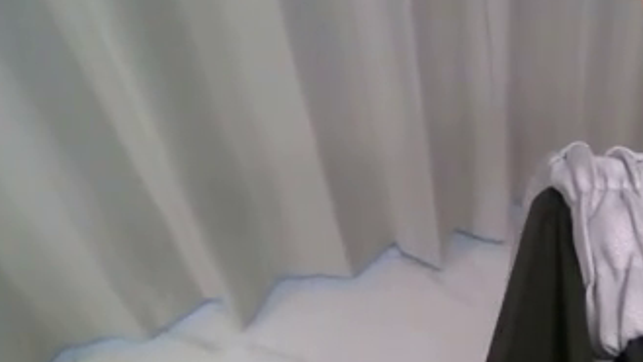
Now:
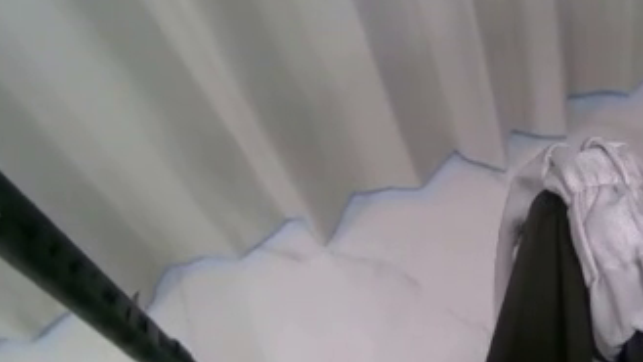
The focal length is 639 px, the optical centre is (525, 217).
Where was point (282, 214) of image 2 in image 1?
[201, 294]
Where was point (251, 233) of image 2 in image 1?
[163, 314]
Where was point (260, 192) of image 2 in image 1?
[180, 274]
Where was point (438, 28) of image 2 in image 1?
[388, 124]
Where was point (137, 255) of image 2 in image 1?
[28, 333]
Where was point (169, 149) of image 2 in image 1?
[83, 221]
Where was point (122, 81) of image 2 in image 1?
[42, 146]
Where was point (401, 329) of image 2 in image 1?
out of view
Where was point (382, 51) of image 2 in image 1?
[327, 142]
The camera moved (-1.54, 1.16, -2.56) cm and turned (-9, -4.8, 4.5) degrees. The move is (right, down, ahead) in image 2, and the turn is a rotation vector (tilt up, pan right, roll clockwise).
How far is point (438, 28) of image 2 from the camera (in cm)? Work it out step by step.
Match in image 1: (388, 124)
Lens distortion: small
Without the rotation = (388, 124) rotated by (9, 4.8, -4.5) degrees = (428, 30)
Shift in x = 428 − 438 = -10 px
Pixels from centre = 428 − 525 = -97 px
Depth = (focal length × move right − pixels from centre × move ahead) ÷ shift = (639 × (-1.54) − (-97) × (-2.56)) ÷ (-10) = (-984.06 − 248.32) ÷ (-10) = -1232.38 ÷ (-10) = 123.2 cm
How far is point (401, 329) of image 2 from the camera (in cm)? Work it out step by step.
Match in image 1: out of view, so can't triangulate
Depth by eye ≈ 122.7 cm
